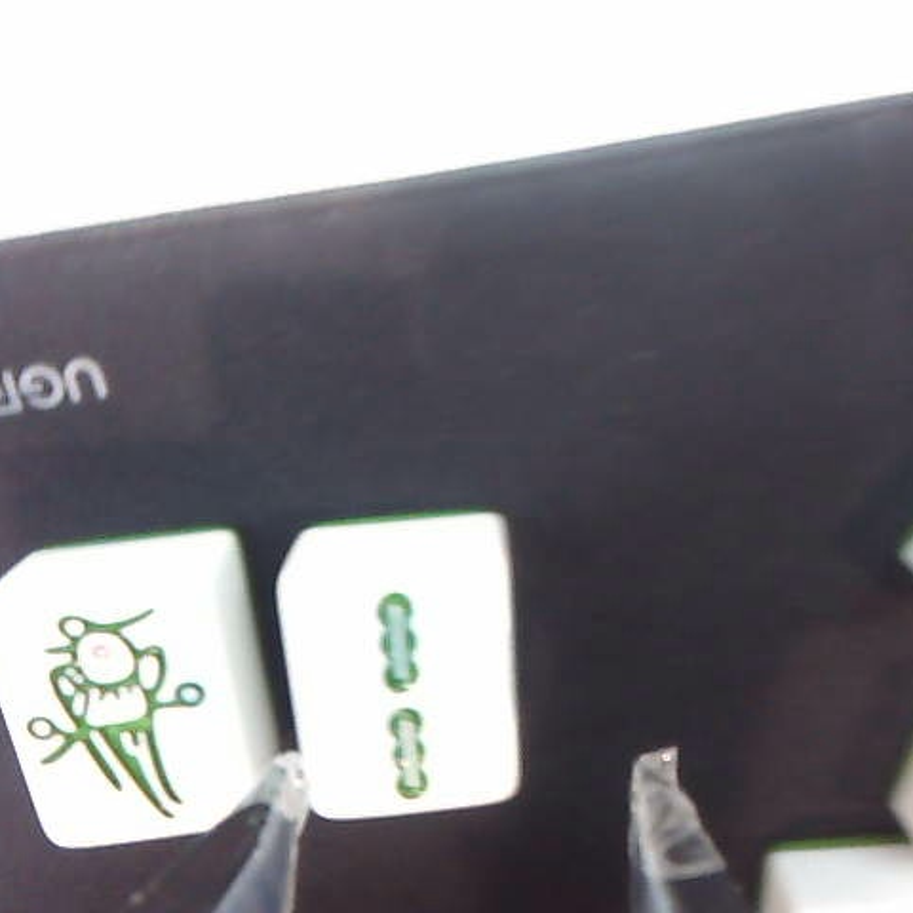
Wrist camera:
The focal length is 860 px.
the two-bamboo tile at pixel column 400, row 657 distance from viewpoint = 129 millimetres
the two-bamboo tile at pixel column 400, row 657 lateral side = Left
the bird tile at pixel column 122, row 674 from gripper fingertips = 61 millimetres
